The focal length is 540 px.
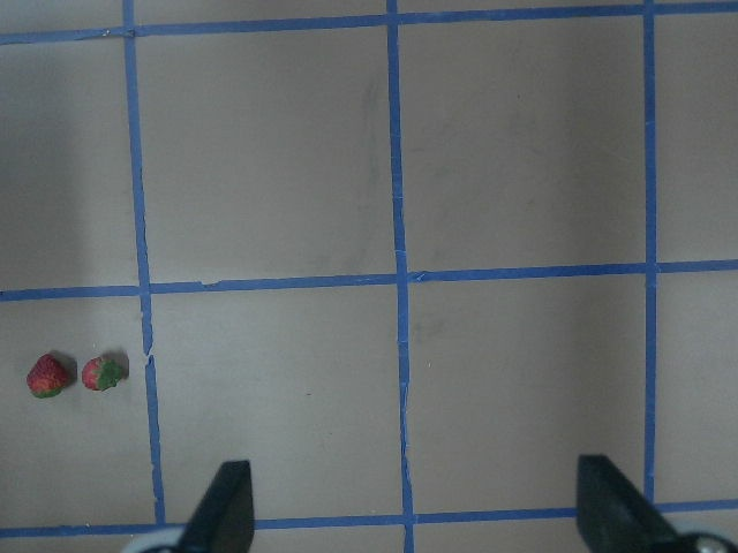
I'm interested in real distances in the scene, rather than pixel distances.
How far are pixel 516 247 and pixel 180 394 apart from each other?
0.35 metres

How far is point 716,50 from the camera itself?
1.606ft

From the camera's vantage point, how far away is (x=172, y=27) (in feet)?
1.59

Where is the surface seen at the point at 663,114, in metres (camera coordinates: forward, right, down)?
(0.495, 0.272, -0.152)

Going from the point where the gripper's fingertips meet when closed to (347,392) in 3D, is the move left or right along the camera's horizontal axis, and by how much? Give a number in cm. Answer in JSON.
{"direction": "left", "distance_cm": 3.4}

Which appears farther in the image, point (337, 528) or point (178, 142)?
point (337, 528)

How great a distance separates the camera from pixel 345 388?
0.52 metres

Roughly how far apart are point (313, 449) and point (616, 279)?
335 millimetres

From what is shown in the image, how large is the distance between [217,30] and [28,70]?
17.8cm

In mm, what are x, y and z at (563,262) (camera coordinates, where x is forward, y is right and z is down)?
(508, 183, -15)

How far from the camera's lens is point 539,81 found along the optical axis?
49.2 cm

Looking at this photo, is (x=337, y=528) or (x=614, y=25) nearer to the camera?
(x=614, y=25)

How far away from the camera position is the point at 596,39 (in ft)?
1.60

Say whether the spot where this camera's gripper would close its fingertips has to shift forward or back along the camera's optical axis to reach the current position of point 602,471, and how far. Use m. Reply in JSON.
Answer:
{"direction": "back", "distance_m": 0.027}

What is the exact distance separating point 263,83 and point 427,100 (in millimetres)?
151

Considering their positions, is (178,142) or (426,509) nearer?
(178,142)

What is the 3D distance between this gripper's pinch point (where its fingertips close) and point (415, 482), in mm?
394

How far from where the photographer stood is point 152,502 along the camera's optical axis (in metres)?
0.53

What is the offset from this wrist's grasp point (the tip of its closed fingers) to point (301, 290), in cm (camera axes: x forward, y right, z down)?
(34.9, -7.8, -4.6)

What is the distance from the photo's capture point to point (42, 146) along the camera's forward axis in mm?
495

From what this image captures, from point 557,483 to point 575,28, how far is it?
0.43 metres

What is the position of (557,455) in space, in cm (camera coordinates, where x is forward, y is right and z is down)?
(52.5, 18.3, 17.4)

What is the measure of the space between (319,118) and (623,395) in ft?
1.29

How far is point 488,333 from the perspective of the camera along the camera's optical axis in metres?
0.51

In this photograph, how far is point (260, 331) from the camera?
1.680 ft
